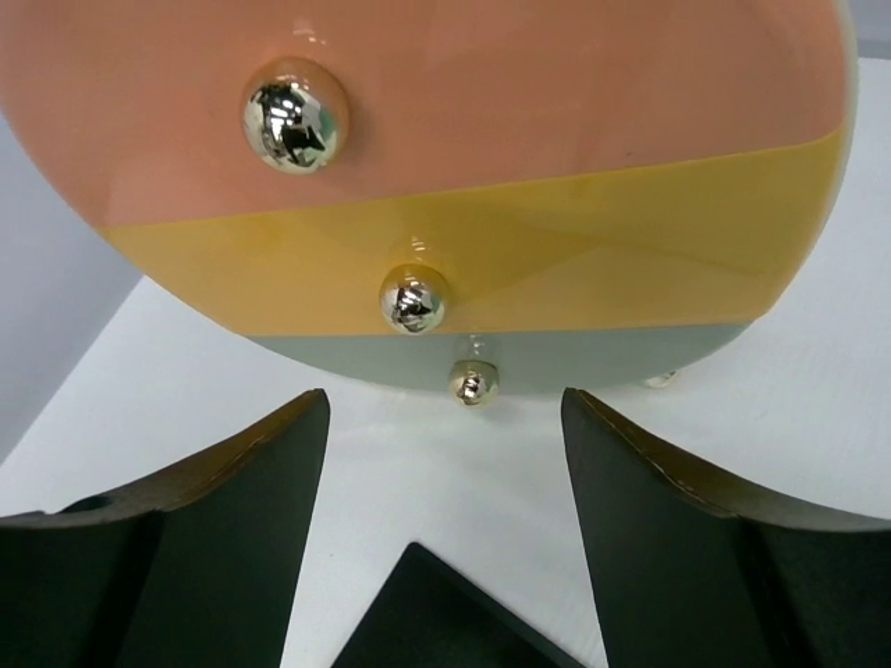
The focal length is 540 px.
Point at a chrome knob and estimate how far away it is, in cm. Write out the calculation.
Position in the image: (471, 379)
Edges: (450, 384), (499, 384)
Size in the image = 499 - 450 = 49 px
Actual size ≈ 2.2 cm
Depth = focal length × actual size / size in the image = 540 × 2.2 / 49 = 24.2 cm
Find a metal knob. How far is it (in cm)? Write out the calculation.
Position in the image: (295, 103)
Edges: (257, 154), (333, 78)
Size in the image = √((333 - 257)² + (154 - 78)²) = 107 px
Actual size ≈ 2.3 cm
Depth = focal length × actual size / size in the image = 540 × 2.3 / 107 = 11.6 cm
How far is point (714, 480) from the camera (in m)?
0.086
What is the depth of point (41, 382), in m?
0.443
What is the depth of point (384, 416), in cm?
31.8
